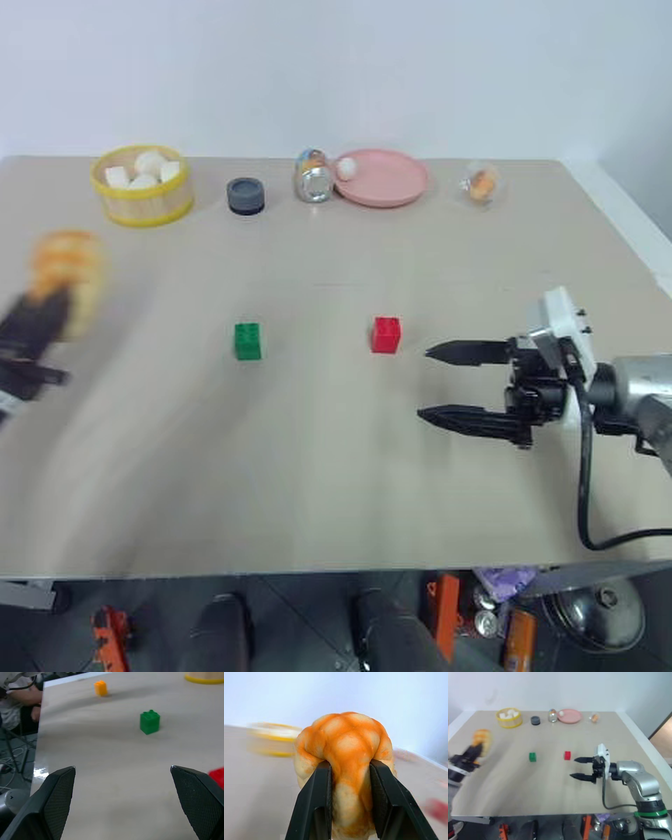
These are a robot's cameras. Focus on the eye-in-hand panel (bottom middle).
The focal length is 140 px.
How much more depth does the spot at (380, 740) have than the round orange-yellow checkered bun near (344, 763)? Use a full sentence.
In this image, the spot at (380, 740) is behind the round orange-yellow checkered bun near (344, 763) by roughly 0.9 inches.

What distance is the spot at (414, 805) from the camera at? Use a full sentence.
Measured from the camera, the spot at (414, 805) is 2.4 inches away.

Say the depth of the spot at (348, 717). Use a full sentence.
The camera sees the spot at (348, 717) at a depth of 3.8 inches.

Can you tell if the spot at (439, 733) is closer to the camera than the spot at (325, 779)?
No

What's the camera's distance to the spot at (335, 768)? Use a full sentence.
The camera is separated from the spot at (335, 768) by 3.1 inches.

